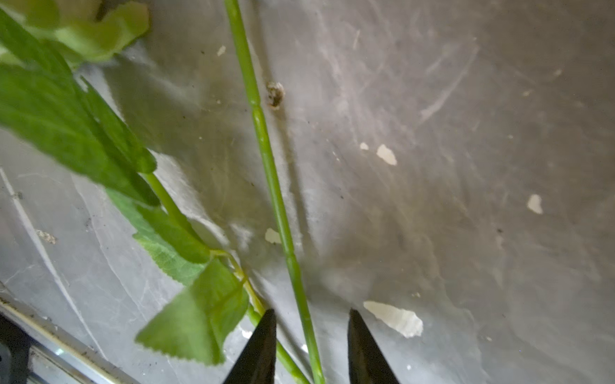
In three-dimensional space, how far apart are the spot at pixel x=496, y=187 and the spot at pixel x=298, y=153?
around 3.0 in
Given the spot at pixel x=337, y=372 and the spot at pixel x=493, y=324, return the one closer to the camera.
the spot at pixel x=493, y=324
Tell me if the spot at pixel x=238, y=133 is beyond 8 in from the camera. Answer yes or no.
no
What's the depth to the spot at pixel x=298, y=153?
around 4.0 in
Looking at this photo, what's the depth of the spot at pixel x=496, y=187?
around 3.4 in
What's the camera's distance to the spot at pixel x=102, y=66?
around 4.4 in
What's the distance to the spot at pixel x=477, y=230 from the camera position?
around 3.6 in
